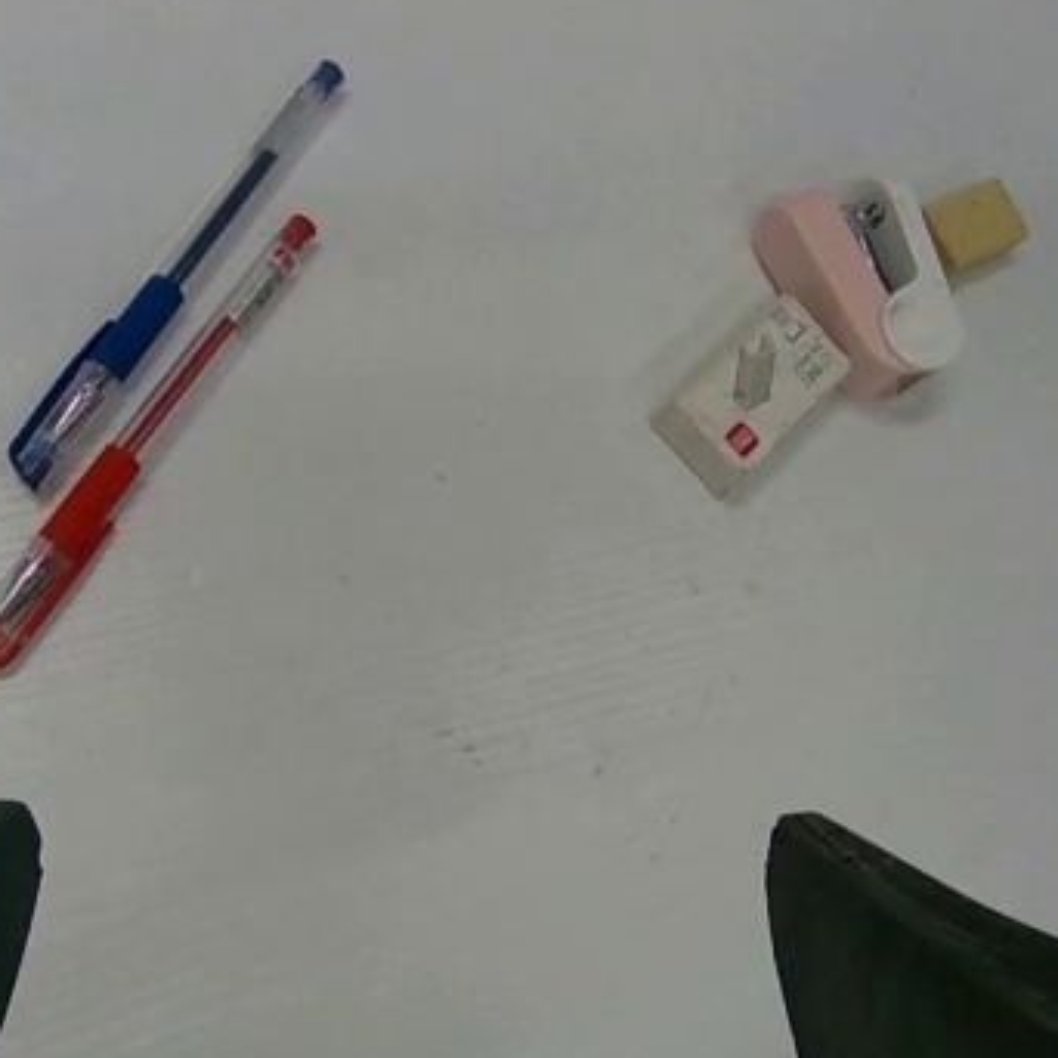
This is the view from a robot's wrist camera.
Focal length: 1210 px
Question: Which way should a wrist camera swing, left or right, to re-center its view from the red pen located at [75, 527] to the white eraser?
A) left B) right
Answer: B)

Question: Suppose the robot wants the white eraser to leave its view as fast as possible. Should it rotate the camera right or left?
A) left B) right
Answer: A)

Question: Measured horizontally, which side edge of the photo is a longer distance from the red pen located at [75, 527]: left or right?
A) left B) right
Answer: B)

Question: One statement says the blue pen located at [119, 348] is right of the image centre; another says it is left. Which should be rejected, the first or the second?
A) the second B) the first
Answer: B)

